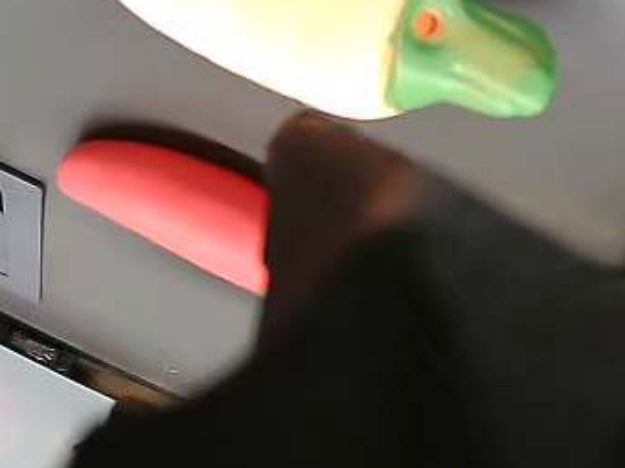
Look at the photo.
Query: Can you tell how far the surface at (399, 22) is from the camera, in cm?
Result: 17.3cm
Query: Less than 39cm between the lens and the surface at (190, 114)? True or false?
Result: true
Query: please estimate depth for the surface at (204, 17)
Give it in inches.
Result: 7.4in
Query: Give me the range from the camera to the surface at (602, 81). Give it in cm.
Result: 20.8cm
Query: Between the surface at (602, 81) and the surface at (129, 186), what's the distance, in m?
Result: 0.171m
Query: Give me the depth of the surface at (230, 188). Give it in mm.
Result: 289mm
